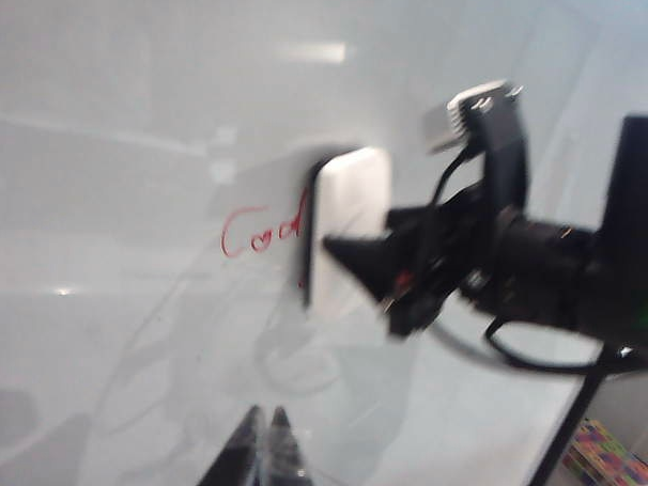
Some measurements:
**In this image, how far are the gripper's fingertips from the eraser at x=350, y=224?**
Approximately 0.265m

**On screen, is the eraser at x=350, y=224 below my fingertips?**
No

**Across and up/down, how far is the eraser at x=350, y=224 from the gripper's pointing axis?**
Right by 0.033m; down by 0.089m

